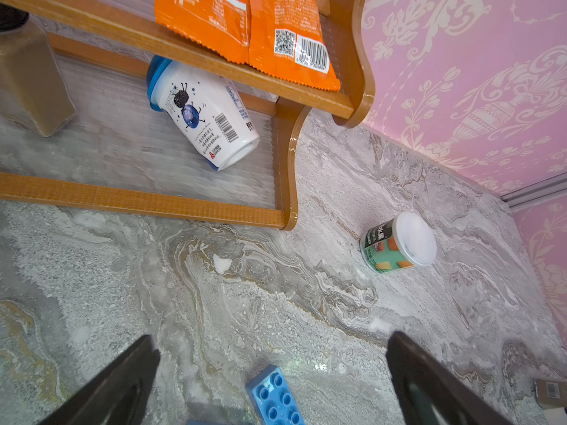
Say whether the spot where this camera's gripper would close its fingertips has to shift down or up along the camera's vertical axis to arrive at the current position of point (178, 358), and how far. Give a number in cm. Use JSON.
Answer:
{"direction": "down", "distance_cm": 7.2}

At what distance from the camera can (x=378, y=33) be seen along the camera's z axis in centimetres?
37.6

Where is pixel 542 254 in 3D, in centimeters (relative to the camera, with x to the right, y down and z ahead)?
(65.7, 10.0, 63.8)

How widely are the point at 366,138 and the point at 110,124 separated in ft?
1.380

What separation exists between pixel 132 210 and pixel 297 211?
170 millimetres

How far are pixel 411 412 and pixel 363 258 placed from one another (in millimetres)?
281

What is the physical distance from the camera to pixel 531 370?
0.440 metres

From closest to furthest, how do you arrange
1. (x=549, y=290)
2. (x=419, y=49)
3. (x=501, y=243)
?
(x=419, y=49), (x=501, y=243), (x=549, y=290)

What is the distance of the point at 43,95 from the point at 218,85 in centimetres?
14.4

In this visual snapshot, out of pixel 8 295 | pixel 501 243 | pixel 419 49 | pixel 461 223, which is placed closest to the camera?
pixel 8 295

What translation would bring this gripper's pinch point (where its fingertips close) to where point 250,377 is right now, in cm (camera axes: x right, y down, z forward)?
(-2.9, 10.0, 13.5)

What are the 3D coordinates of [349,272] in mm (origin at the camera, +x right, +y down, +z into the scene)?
(91, 77, 335)

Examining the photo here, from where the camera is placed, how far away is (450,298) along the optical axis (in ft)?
1.353

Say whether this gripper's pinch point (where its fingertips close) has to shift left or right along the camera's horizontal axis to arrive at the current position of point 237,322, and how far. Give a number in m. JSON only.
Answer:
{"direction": "left", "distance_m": 0.044}

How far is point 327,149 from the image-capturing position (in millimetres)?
411

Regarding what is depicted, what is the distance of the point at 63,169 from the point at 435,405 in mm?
308

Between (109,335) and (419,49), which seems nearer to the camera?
(109,335)

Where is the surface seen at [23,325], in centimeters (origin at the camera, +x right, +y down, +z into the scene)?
(-19.6, 8.0, 17.2)

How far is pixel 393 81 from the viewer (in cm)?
44.2

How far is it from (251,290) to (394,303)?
0.219 metres

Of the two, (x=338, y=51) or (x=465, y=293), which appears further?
(x=465, y=293)

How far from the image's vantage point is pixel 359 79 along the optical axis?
0.189 metres

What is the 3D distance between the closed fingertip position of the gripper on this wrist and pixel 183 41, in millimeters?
162

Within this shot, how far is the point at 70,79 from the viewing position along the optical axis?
251mm

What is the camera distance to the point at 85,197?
205 millimetres

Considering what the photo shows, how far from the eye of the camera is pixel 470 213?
1.822ft

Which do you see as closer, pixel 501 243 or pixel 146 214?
pixel 146 214
